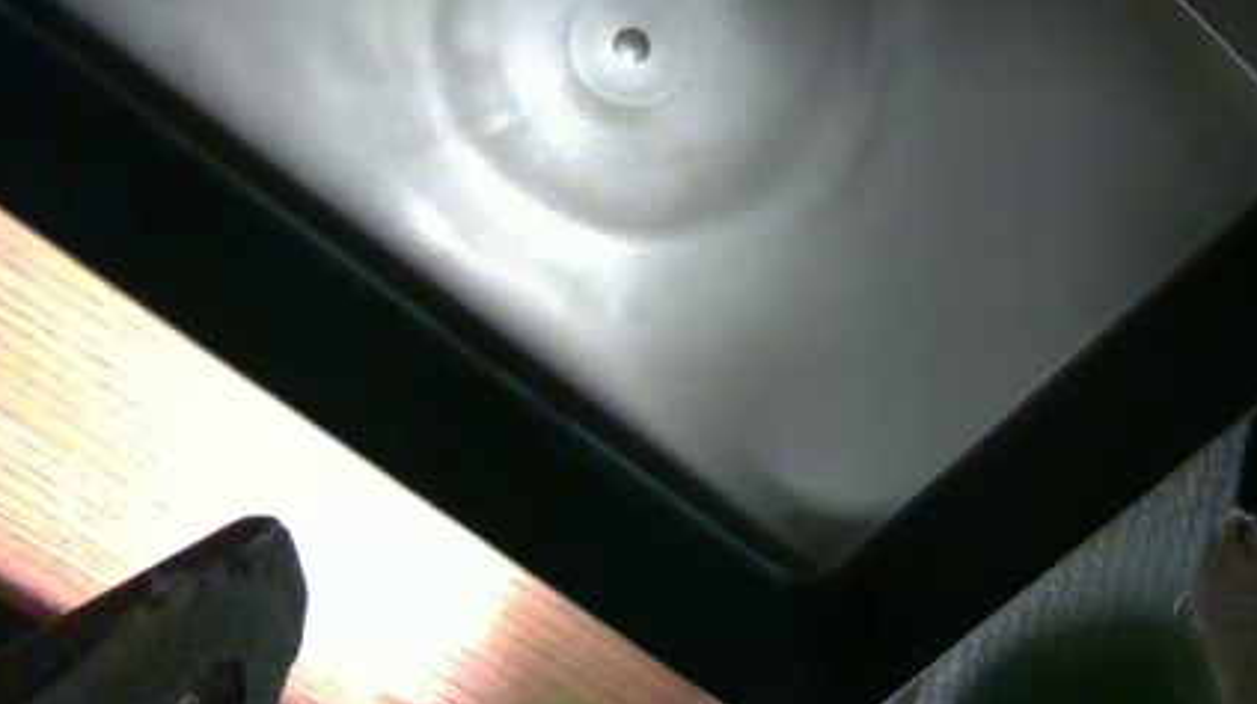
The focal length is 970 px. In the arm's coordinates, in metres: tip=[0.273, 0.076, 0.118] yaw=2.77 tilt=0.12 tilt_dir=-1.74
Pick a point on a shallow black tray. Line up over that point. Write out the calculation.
Shallow black tray: at (43, 120)
Going straight down, the gripper lands at: (764, 185)
Offset right in the picture ≈ -0.156 m
Offset up in the picture ≈ 0.014 m
Picture right, in the arm's axes = (cos(yaw), sin(yaw)) = (cos(2.77), sin(2.77)) = (-0.932, 0.363)
Picture up, in the arm's axes = (-sin(yaw), cos(yaw)) = (-0.363, -0.932)
Move = offset right × picture right + offset up × picture up = -0.156 × (-0.932, 0.363) + 0.014 × (-0.363, -0.932) = (0.140, -0.070) m
Goal = tip + move = (0.273, 0.076) + (0.140, -0.070) = (0.413, 0.006) m
Length of the move = √(0.140² + (-0.070)²) = 0.157 m
Lined up before moving (within 0.02 m)? 0.157 ≥ 0.02, so no
